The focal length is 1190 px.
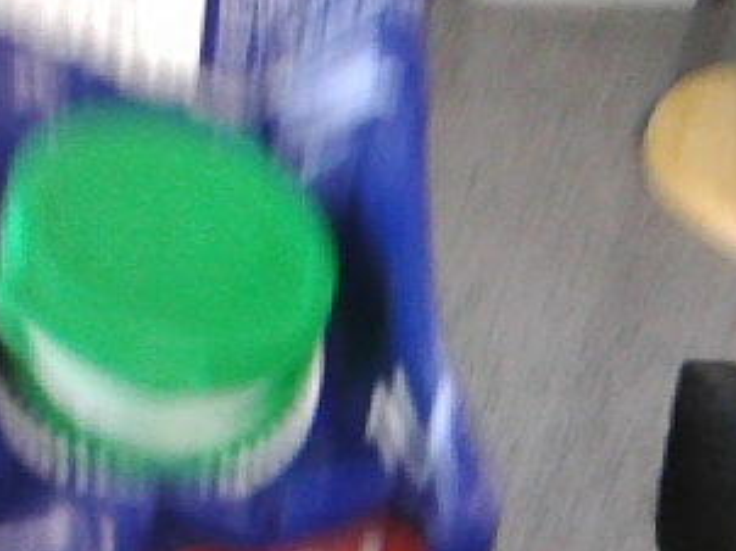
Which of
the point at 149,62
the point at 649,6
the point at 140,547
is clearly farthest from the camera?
the point at 649,6

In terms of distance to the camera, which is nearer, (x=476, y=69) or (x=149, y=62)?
(x=149, y=62)

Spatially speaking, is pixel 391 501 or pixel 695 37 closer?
pixel 391 501

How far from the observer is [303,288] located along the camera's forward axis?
0.329 feet

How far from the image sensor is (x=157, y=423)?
9.6 cm

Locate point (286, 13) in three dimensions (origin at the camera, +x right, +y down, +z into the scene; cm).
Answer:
(-0.8, -2.8, 12.4)

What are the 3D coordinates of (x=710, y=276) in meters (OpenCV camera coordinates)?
(0.115, -0.001, 0.422)

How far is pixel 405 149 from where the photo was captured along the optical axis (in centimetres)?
11.4

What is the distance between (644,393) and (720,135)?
13.9 cm

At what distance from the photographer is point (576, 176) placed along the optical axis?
46.4cm

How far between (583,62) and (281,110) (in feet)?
1.414

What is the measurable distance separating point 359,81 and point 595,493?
24.5 cm

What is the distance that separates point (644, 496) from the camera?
0.345 meters

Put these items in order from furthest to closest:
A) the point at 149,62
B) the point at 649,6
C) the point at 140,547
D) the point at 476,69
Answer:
the point at 649,6
the point at 476,69
the point at 149,62
the point at 140,547

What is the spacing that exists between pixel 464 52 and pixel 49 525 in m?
0.457

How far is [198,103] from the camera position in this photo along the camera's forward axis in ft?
0.397

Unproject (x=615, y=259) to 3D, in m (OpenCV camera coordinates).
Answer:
(0.085, -0.006, 0.426)

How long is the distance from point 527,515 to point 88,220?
252 millimetres

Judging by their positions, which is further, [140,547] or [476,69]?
[476,69]

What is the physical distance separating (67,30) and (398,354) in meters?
0.046

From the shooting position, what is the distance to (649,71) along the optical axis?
20.88 inches

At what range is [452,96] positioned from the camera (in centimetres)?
50.2

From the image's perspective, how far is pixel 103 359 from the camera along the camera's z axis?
0.094 metres
